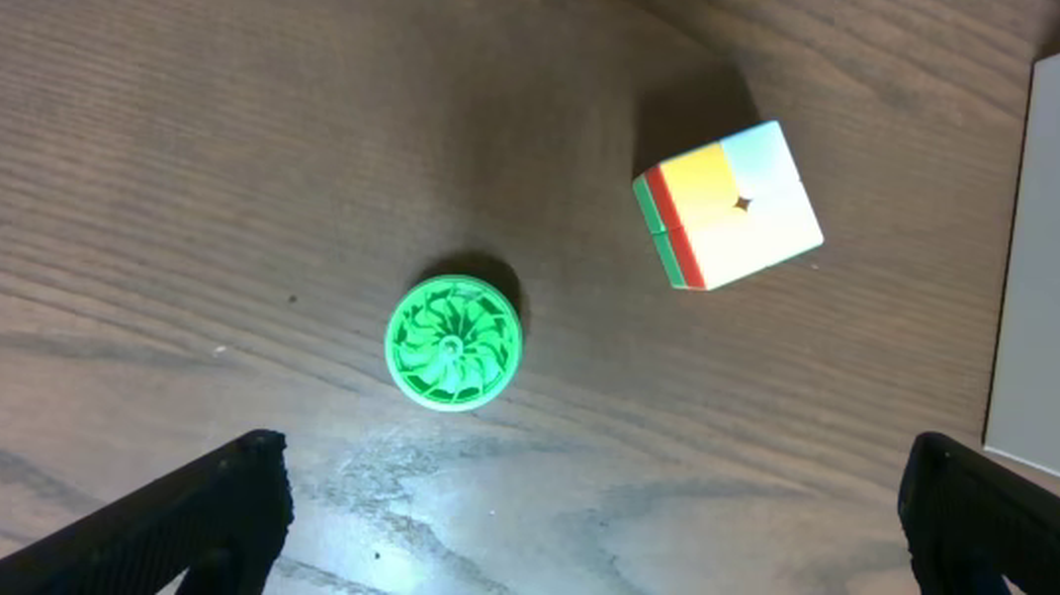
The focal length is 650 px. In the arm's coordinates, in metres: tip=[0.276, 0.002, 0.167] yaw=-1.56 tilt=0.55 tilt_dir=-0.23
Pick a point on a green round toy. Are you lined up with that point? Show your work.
Green round toy: pixel (451, 339)
Where the gripper would land: (523, 352)
Offset right in the picture ~ -0.028 m
Offset up in the picture ~ 0.008 m
Picture right, in the arm's axes = (cos(yaw), sin(yaw)) = (cos(-1.56), sin(-1.56)) = (0.011, -1.000)
Picture up, in the arm's axes = (-sin(yaw), cos(yaw)) = (1.000, 0.011)
Move = offset right * picture right + offset up * picture up = -0.028 * (0.011, -1.000) + 0.008 * (1.000, 0.011) = (0.008, 0.028) m
New position = tip + move = (0.276, 0.002) + (0.008, 0.028) = (0.284, 0.030) m
Length of the move = sqrt(0.008**2 + 0.028**2) = 0.029 m
Lined up (within 0.02 m)? 0.029 >= 0.02, so no
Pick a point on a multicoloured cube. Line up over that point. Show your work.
Multicoloured cube: pixel (724, 202)
Where the gripper would land: (523, 352)
Offset right in the picture ~ 0.069 m
Offset up in the picture ~ 0.058 m
Picture right, in the arm's axes = (cos(yaw), sin(yaw)) = (cos(-1.56), sin(-1.56)) = (0.011, -1.000)
Picture up, in the arm's axes = (-sin(yaw), cos(yaw)) = (1.000, 0.011)
Move = offset right * picture right + offset up * picture up = 0.069 * (0.011, -1.000) + 0.058 * (1.000, 0.011) = (0.059, -0.068) m
New position = tip + move = (0.276, 0.002) + (0.059, -0.068) = (0.335, -0.066) m
Length of the move = sqrt(0.059**2 + (-0.068)**2) = 0.090 m
Lined up before moving (within 0.02 m)? 0.090 >= 0.02, so no
